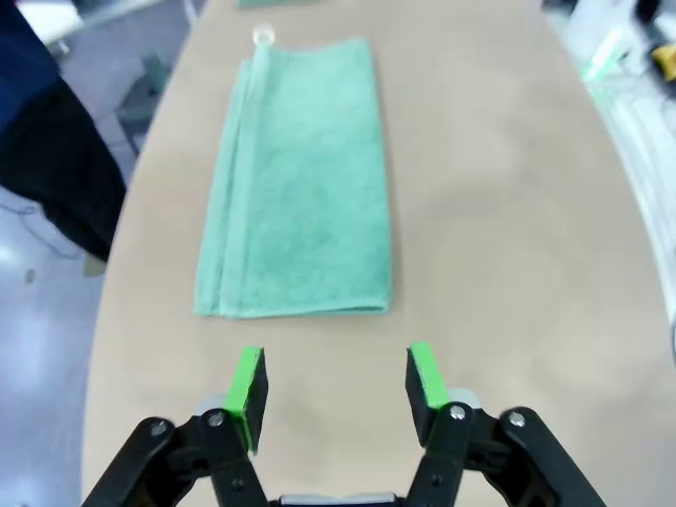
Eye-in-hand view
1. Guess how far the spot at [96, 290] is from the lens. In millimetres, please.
The spot at [96, 290] sits about 1360 mm away.
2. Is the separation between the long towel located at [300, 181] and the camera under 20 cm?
No
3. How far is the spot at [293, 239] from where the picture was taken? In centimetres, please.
The depth is 35.9 cm.
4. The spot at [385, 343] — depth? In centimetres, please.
Maybe 31.4 cm.
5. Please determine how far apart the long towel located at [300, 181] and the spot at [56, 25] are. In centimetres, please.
Estimated: 101.1 cm.
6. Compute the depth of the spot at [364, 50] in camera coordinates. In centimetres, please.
45.9 cm or so.
